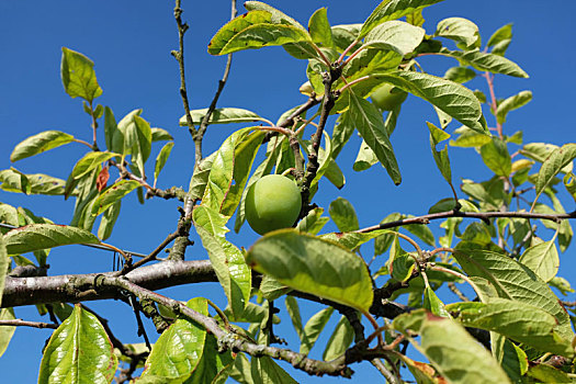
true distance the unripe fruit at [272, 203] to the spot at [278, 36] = 11.3 cm
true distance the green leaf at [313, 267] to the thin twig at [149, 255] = 20.5 cm
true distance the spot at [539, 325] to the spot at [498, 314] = 2.3 cm
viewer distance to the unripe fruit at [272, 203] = 43.9 cm
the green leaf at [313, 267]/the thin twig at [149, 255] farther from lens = the thin twig
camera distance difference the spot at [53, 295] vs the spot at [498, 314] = 12.1 cm
